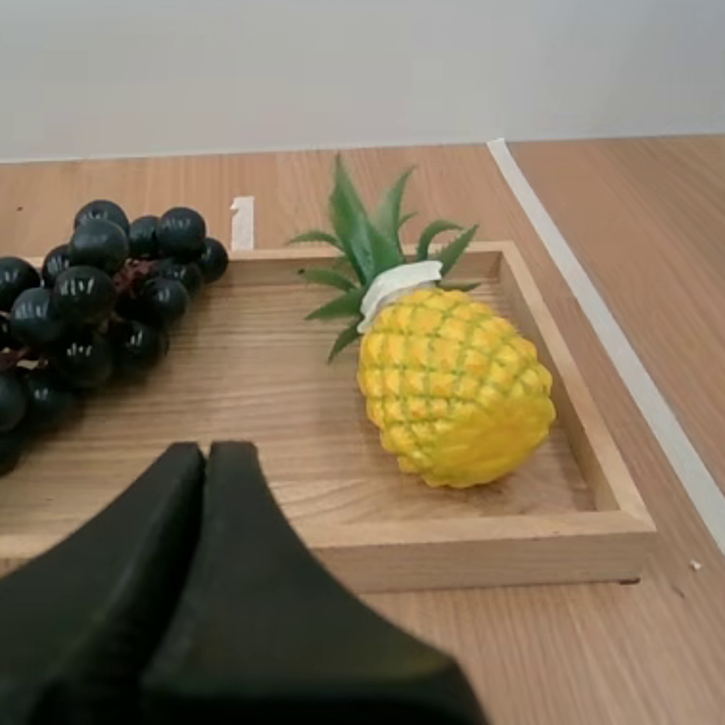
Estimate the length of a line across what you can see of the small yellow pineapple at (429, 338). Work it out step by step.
Actual size ~ 12.8 cm
Endpoints: (336, 179), (507, 470)
Size in pixels = sqrt((507 - 336)**2 + (470 - 179)**2) = 338 px
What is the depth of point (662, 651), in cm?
21.7
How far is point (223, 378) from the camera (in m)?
0.305
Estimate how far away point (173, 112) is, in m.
0.473
